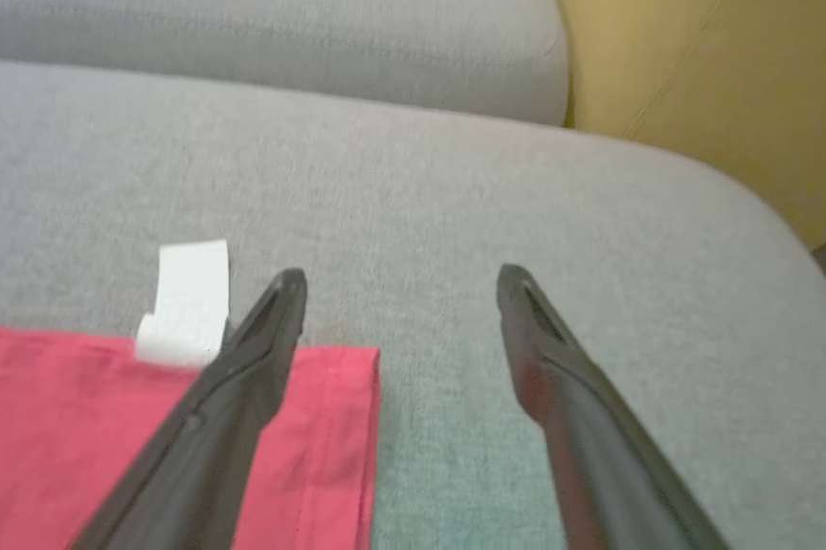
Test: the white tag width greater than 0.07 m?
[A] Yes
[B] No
B

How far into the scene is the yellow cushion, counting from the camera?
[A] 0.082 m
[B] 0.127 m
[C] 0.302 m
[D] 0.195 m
C

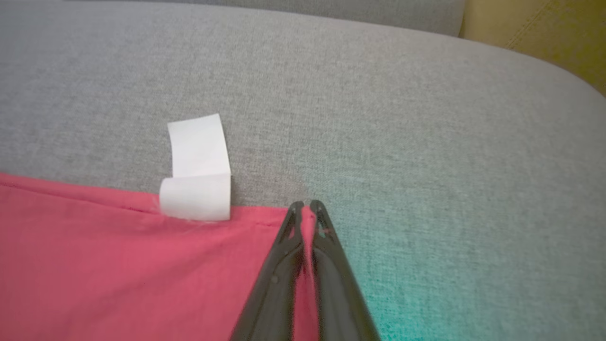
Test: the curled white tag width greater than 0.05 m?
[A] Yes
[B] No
B

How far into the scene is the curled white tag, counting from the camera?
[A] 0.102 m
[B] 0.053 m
A

